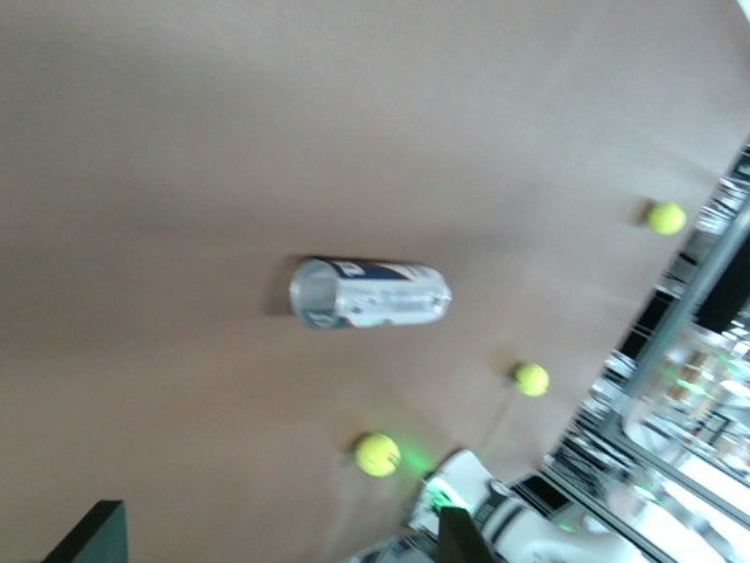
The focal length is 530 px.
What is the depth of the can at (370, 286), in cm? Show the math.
Actual size ≈ 7.6 cm
Endpoints: (370, 260), (370, 326)
Size in pixels = 326 - 260 = 66 px
Distance from the camera = focal length × actual size / size in pixels = 530 × 7.6 / 66 = 61.0 cm
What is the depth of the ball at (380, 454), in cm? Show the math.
Actual size ≈ 7.3 cm
Endpoints: (355, 454), (400, 454)
Size in pixels = 400 - 355 = 45 px
Distance from the camera = focal length × actual size / size in pixels = 530 × 7.3 / 45 = 86.0 cm
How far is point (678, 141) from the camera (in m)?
1.064
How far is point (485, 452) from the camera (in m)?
1.293
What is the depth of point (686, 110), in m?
1.010
